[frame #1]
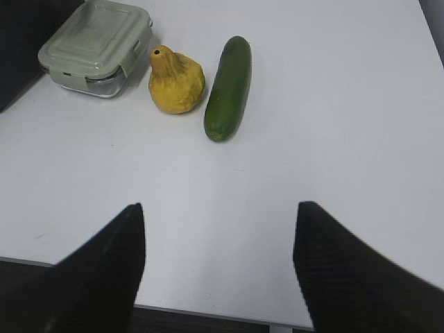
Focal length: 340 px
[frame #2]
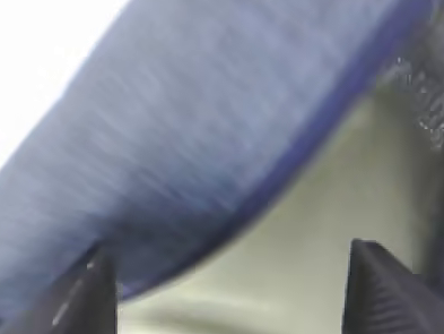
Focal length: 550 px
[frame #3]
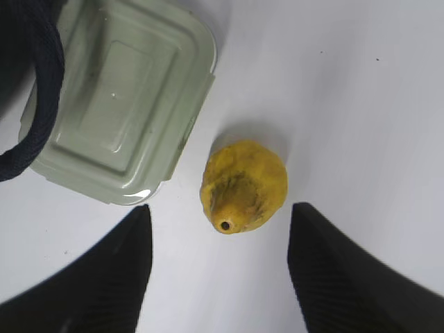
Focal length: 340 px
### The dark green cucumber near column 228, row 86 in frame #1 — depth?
The depth of the dark green cucumber near column 228, row 86 in frame #1 is 402 mm.

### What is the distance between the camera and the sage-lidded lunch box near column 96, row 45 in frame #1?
The distance between the lens and the sage-lidded lunch box near column 96, row 45 in frame #1 is 408 mm.

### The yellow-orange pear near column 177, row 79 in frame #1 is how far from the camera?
The distance between the lens and the yellow-orange pear near column 177, row 79 in frame #1 is 385 mm.

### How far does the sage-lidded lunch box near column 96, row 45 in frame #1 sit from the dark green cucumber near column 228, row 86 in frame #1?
The real-world distance between the dark green cucumber near column 228, row 86 in frame #1 and the sage-lidded lunch box near column 96, row 45 in frame #1 is approximately 165 mm.

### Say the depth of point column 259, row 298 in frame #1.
The estimated depth of point column 259, row 298 in frame #1 from the camera is 307 mm.

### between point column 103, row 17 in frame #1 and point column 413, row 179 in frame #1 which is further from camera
Of the two, point column 103, row 17 in frame #1 and point column 413, row 179 in frame #1, the farther is point column 103, row 17 in frame #1.

